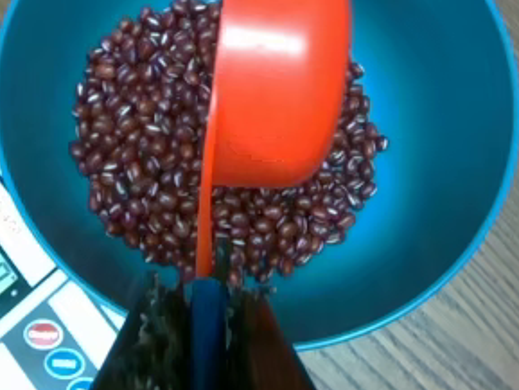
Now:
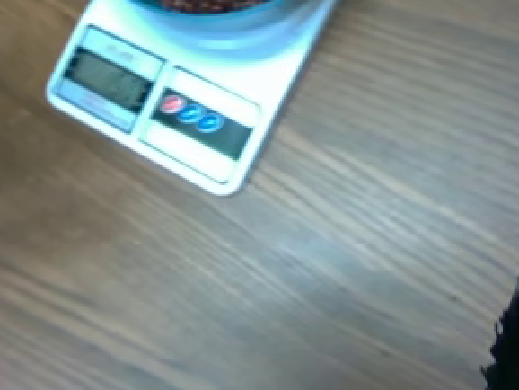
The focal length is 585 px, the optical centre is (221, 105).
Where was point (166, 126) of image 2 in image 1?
[18, 365]
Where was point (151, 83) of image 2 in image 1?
[27, 287]
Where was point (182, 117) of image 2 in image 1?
[51, 365]
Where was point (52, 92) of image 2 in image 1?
out of view
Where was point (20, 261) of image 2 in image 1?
out of view
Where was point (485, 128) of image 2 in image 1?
out of view
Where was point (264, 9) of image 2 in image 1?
hidden
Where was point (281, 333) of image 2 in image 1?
out of view
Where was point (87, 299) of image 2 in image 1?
out of view
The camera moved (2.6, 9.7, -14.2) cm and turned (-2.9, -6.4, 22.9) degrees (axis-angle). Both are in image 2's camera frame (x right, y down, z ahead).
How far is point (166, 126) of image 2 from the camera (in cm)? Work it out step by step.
Same point in image 1: (18, 365)
Lens distortion: small
With the camera's turn undone = (18, 365) rotated by (2.9, 6.4, -22.9) degrees = (196, 369)
Shift in y = 369 - 126 = 243 px
Pixels from centre = 369 - 105 = 264 px
Depth = (focal length * move down - pixels from centre * move ahead) / shift = (585 * 9.7 - 264 * (-14.2)) / 243 = (5674.5 - (-3748.8)) / 243 = 9423.3 / 243 = 38.8 cm
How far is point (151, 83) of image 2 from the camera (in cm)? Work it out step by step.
Same point in image 1: (27, 287)
Lens distortion: small
With the camera's turn undone = (27, 287) rotated by (2.9, 6.4, -22.9) degrees = (174, 298)
Shift in y = 298 - 83 = 215 px
Pixels from centre = 298 - 105 = 193 px
Depth = (focal length * move down - pixels from centre * move ahead) / shift = (585 * 9.7 - 193 * (-14.2)) / 215 = (5674.5 - (-2740.6)) / 215 = 8415.1 / 215 = 39.1 cm
